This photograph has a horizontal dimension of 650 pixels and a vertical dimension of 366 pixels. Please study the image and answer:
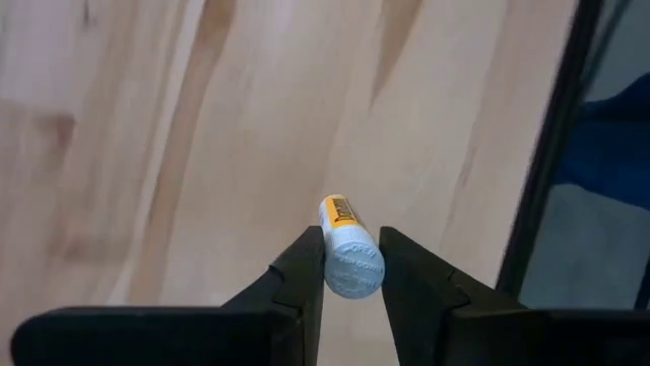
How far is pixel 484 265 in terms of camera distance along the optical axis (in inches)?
9.32

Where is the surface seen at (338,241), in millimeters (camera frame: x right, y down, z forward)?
(3, 16, 98)

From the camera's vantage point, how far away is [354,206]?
8.28 inches

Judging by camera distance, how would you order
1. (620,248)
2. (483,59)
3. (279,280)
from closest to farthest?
1. (279,280)
2. (483,59)
3. (620,248)

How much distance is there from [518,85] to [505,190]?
0.073 meters

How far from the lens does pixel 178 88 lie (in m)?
0.181

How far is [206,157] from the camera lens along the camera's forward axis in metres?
0.189

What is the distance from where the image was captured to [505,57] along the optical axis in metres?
0.222

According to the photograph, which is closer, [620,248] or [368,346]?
[368,346]

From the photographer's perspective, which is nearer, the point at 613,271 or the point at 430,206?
the point at 430,206

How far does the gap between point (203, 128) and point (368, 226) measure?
0.382ft

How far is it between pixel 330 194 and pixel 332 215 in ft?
0.271

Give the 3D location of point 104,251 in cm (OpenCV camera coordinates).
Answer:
(-12.5, 3.7, 18.3)

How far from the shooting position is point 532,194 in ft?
0.783

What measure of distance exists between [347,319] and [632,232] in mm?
1312

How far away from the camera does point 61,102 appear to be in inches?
6.72

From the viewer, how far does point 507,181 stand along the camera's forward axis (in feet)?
0.765

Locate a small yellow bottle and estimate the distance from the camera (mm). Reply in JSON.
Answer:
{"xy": [345, 253], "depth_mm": 94}
